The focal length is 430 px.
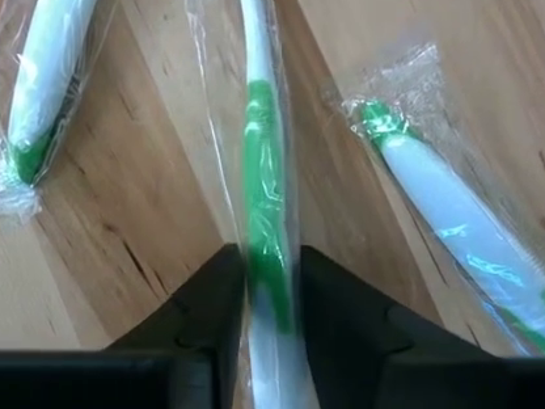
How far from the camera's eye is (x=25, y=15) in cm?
10.2

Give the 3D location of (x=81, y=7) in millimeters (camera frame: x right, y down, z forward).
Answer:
(-48, -50, 102)

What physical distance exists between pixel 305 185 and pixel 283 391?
2.02 inches

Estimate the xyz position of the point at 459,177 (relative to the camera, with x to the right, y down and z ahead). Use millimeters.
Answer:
(47, -7, 113)

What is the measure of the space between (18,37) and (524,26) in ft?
0.435

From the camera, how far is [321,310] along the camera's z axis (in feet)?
0.270

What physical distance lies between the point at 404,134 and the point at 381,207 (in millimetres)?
19

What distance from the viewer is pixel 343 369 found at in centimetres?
7.3

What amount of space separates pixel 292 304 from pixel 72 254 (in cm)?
5.7

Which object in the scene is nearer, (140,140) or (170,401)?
(170,401)

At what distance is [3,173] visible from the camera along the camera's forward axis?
10.0cm

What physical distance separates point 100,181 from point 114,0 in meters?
0.047

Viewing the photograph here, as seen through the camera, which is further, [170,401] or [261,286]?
[261,286]

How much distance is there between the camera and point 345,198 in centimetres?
11.2

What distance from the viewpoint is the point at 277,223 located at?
0.106 meters

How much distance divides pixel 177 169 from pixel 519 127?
9.0cm

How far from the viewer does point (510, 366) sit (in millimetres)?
38

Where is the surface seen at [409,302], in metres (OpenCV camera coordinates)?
(0.035, 0.025, 0.113)

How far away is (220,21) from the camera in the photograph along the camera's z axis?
0.356 ft

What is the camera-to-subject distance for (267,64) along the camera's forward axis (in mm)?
108
